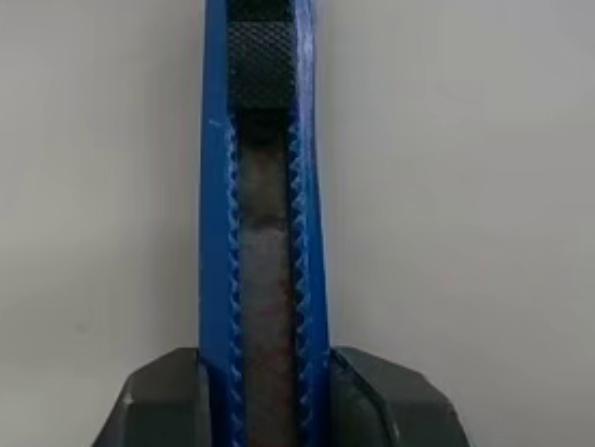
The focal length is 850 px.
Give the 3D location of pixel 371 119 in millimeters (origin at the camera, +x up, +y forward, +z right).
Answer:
(14, 121, 10)

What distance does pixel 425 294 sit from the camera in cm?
10.6

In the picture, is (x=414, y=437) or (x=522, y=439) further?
(x=522, y=439)

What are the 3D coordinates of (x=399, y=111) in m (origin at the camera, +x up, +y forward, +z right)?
(0.015, 0.122, 0.014)

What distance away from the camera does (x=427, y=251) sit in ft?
0.360

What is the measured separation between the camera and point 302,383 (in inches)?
3.54

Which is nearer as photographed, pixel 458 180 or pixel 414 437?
pixel 414 437

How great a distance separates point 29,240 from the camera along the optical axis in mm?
115

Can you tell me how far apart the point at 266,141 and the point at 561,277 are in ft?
0.132

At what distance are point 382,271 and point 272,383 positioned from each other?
0.98 inches

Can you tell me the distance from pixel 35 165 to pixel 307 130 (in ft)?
0.136

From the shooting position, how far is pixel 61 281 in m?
0.111

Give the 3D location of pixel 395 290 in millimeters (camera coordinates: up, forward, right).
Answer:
(-8, 106, 12)

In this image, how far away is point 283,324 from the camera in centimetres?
9.4

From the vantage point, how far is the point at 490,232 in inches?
4.41

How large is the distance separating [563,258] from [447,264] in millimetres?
15

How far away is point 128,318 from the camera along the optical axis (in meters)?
0.106

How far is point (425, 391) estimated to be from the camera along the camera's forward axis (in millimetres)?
80

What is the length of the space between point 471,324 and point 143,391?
0.044 m
